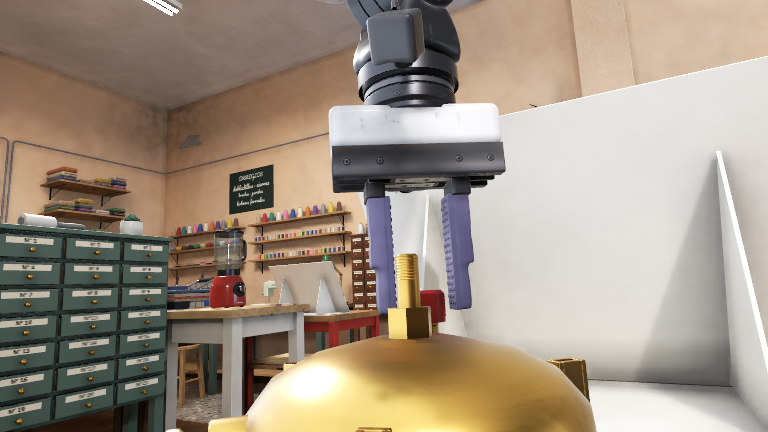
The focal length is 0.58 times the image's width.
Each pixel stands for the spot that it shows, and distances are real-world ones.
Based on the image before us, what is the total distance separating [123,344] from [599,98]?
1.837 m

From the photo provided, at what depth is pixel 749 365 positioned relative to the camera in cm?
34.4

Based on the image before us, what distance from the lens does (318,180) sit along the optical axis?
481.0 centimetres

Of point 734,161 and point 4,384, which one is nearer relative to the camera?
point 734,161

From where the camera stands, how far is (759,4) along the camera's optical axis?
312.2 centimetres

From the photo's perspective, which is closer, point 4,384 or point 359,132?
point 359,132

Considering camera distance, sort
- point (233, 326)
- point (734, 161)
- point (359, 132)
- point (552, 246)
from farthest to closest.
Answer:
point (233, 326) → point (552, 246) → point (734, 161) → point (359, 132)

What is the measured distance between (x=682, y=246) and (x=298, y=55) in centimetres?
502.3

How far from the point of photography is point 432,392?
16.9 centimetres

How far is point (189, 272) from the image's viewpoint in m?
5.623

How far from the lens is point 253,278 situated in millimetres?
5093

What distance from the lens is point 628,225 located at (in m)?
0.412

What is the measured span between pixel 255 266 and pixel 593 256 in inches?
195.91

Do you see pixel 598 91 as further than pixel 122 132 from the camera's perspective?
No

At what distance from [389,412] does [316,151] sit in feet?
15.836

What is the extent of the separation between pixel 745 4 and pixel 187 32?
15.210 feet

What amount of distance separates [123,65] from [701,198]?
19.055ft

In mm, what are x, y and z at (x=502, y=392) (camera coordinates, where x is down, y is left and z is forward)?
(67, -45, 172)

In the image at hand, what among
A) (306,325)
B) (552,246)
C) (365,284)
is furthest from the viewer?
(365,284)

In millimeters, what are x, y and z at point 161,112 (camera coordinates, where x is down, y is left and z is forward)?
(-1408, 3027, 6149)

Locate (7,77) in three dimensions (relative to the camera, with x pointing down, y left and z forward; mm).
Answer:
(-1417, 3852, 4624)

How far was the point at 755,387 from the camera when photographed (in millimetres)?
334

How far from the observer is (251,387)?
95.19 inches
